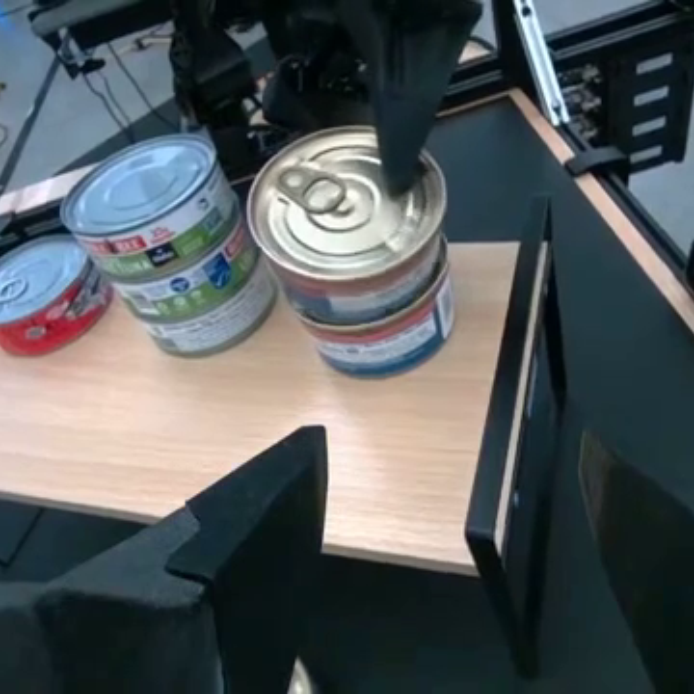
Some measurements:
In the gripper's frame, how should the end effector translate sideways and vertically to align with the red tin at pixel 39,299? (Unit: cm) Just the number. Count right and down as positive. [-23.4, 4.7]
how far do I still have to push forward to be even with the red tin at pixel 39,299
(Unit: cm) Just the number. 28.4
